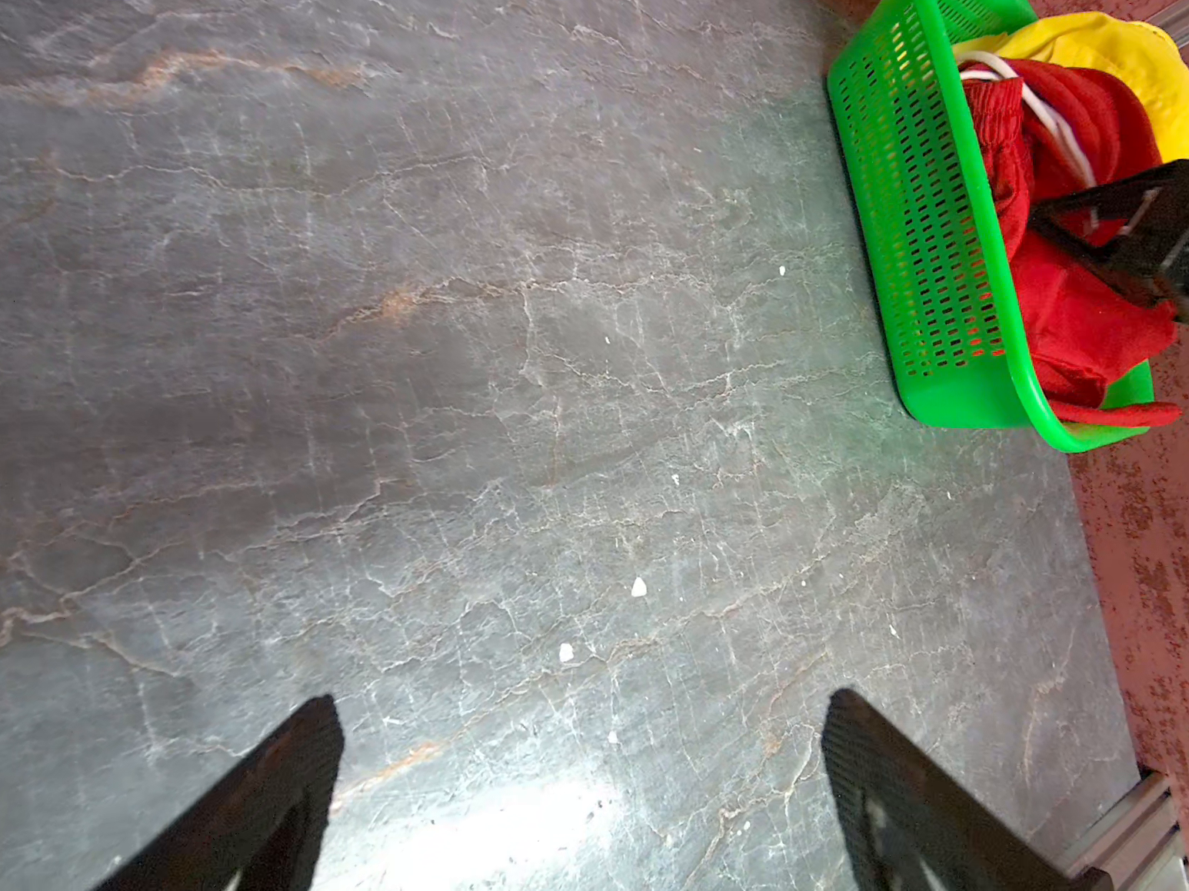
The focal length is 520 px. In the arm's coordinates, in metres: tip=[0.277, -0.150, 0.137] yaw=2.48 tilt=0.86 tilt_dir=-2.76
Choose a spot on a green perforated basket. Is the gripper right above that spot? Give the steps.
Green perforated basket: at (922, 194)
Spot straight below the gripper: (407, 645)
Error right in the picture: about 0.334 m
Error up in the picture: about 0.274 m
Picture right, in the arm's axes = (cos(yaw), sin(yaw)) = (cos(2.48), sin(2.48)) = (-0.789, 0.614)
Picture up, in the arm's axes = (-sin(yaw), cos(yaw)) = (-0.614, -0.789)
Move = error right * picture right + error up * picture up = 0.334 * (-0.789, 0.614) + 0.274 * (-0.614, -0.789) = (-0.432, -0.011) m
New position = tip + move = (0.277, -0.150) + (-0.432, -0.011) = (-0.155, -0.161) m
Length of the move = sqrt((-0.432)^2 + (-0.011)^2) = 0.432 m
Lined up (within 0.02 m)? 0.432 >= 0.02, so no
